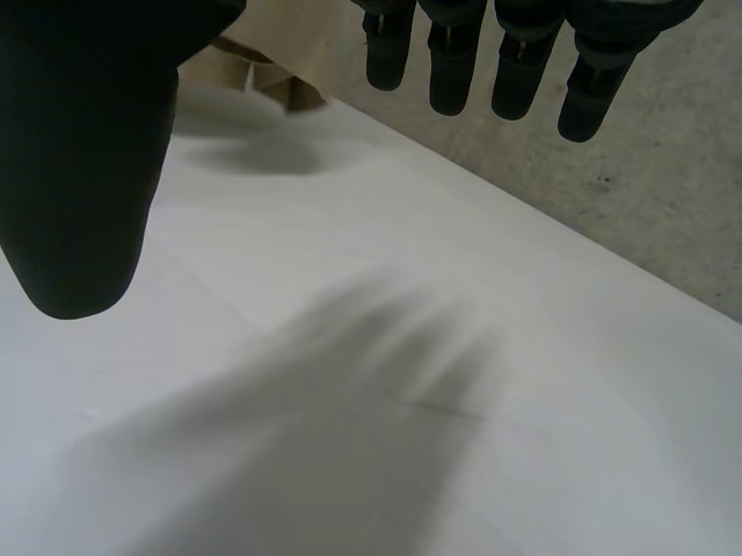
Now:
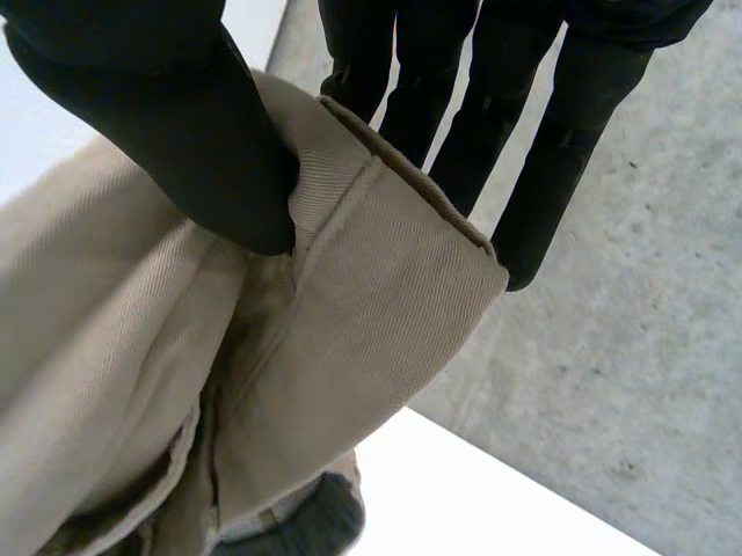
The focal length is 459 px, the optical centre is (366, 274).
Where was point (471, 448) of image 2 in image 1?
[462, 170]
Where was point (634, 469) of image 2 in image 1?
[610, 182]
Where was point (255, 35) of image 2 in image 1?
out of view
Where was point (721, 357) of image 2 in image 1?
[723, 61]
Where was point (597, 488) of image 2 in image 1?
[573, 201]
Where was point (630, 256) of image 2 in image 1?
out of view
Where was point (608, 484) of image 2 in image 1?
[583, 197]
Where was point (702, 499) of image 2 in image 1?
[664, 204]
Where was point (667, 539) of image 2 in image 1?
[625, 241]
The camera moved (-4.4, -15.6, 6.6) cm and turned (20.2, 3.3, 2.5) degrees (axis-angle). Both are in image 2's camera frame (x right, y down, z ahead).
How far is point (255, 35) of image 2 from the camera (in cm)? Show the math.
Same point in image 1: out of view, so can't triangulate
Estimated depth ≈ 82.5 cm
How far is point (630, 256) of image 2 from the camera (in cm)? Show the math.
Same point in image 1: out of view, so can't triangulate
Estimated depth ≈ 56.3 cm
